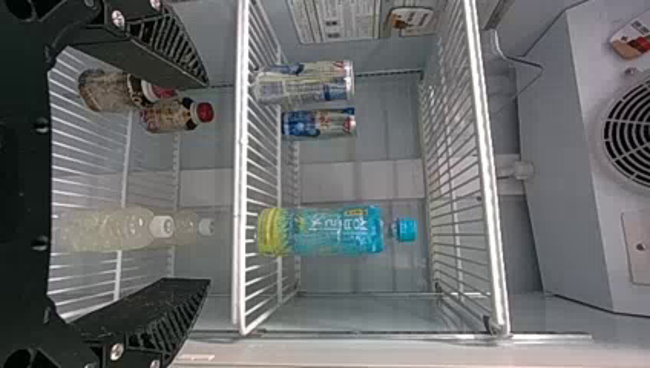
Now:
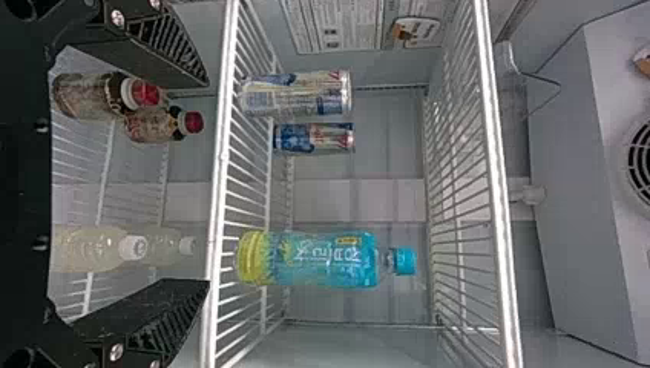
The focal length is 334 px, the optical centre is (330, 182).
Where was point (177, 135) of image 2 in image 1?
[190, 125]
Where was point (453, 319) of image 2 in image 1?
[450, 283]
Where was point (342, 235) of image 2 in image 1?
[350, 208]
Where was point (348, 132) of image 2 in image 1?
[351, 117]
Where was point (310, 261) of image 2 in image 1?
[323, 231]
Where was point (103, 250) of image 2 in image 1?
[135, 229]
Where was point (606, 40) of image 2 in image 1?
[586, 24]
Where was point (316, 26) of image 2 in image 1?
[318, 19]
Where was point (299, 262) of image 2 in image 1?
[313, 233]
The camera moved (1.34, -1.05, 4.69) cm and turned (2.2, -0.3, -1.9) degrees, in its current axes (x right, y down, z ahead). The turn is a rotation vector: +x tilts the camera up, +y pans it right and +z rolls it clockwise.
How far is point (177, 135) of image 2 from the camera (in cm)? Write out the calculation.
Same point in image 1: (190, 125)
Lens distortion: small
Without the rotation = (190, 125) rotated by (-2.2, 0.3, 1.9) degrees = (195, 134)
Disparity in x = 195 - 177 = 18 px
Pixels from centre = 195 - 330 = -135 px
Depth = (focal length · move right - pixels from centre · move ahead) / disparity = (334 · 1.34 - (-135) · 4.69) / 18 = (447.56 - (-633.15)) / 18 = 1080.71 / 18 = 60.0 cm
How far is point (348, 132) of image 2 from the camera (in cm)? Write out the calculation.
Same point in image 1: (351, 117)
Lens distortion: small
Without the rotation = (351, 117) rotated by (-2.2, 0.3, 1.9) degrees = (355, 131)
Disparity in x = 355 - 348 = 7 px, too small to triangulate
Depth by eye ≈ 52.5 cm
